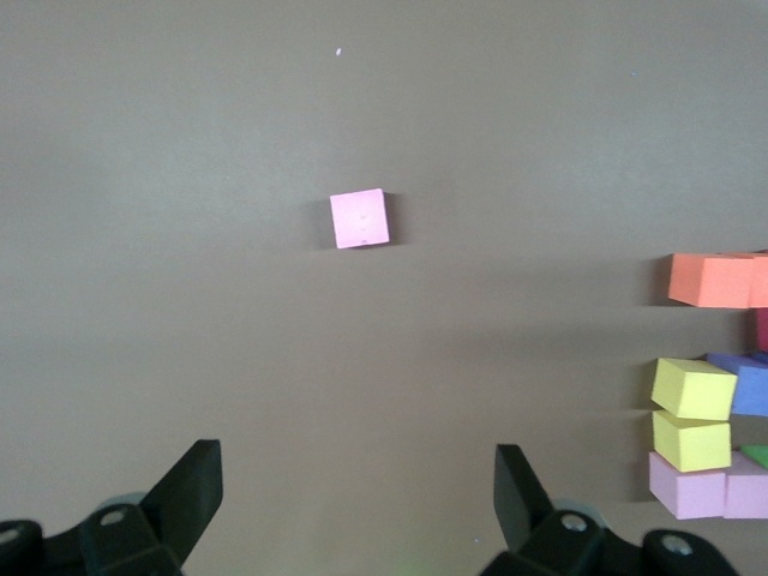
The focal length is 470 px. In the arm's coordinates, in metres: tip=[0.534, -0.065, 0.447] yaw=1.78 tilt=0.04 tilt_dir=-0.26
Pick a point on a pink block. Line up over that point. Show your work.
Pink block: pixel (358, 213)
Where the gripper would land: (386, 297)
Offset right in the image ≈ -0.029 m
Offset up in the image ≈ 0.107 m
Image right, in the arm's axes = (cos(yaw), sin(yaw)) = (cos(1.78), sin(1.78)) = (-0.208, 0.978)
Image up, in the arm's axes = (-sin(yaw), cos(yaw)) = (-0.978, -0.208)
Move = offset right × image right + offset up × image up = -0.029 × (-0.208, 0.978) + 0.107 × (-0.978, -0.208) = (-0.099, -0.051) m
Target = tip + move = (0.534, -0.065) + (-0.099, -0.051) = (0.435, -0.116) m
Distance to move = √((-0.099)² + (-0.051)²) = 0.111 m
Already lined up (within 0.02 m)? 0.111 ≥ 0.02, so no
